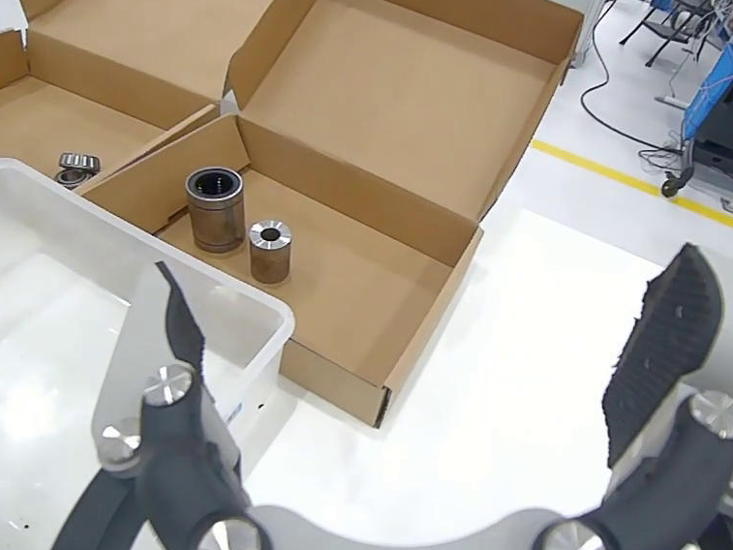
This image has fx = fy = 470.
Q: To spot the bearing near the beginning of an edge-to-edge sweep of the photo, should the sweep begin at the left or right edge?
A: left
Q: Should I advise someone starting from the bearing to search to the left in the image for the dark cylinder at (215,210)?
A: no
